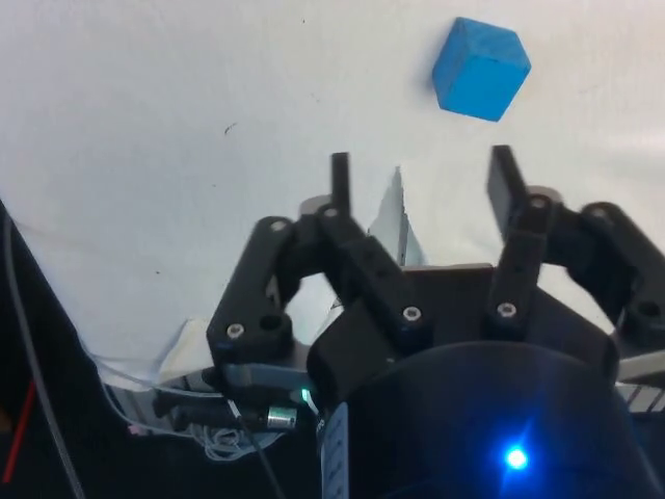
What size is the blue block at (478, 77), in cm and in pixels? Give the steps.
True size ≈ 6.8 cm
Opposite edges: (468, 115), (493, 25)
Size in the image = √((493 - 468)² + (115 - 25)²) = 93 px
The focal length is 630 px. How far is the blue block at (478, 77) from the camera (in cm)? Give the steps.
Depth = focal length · true size / size in the image = 630 · 6.8 / 93 = 46.1 cm
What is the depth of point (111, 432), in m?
0.987
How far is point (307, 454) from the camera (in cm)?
97.5
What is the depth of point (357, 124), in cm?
54.0
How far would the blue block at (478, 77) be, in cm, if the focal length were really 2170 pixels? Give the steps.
Depth = focal length · true size / size in the image = 2170 · 6.8 / 93 = 158.7 cm
